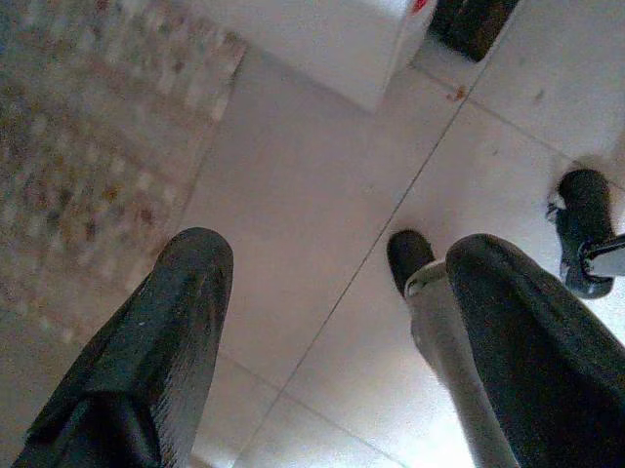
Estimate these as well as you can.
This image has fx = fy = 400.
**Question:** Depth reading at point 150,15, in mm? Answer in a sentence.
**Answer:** The distance from the camera to point 150,15 is 603mm.

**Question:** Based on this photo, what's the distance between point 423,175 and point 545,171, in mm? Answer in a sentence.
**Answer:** Point 423,175 and point 545,171 sit about 177mm from each other.

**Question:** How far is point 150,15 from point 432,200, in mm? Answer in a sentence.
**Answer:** The direct distance between point 150,15 and point 432,200 works out to 513mm.

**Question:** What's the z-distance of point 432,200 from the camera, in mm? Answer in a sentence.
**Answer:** From where the picture was taken, point 432,200 is about 608mm away.

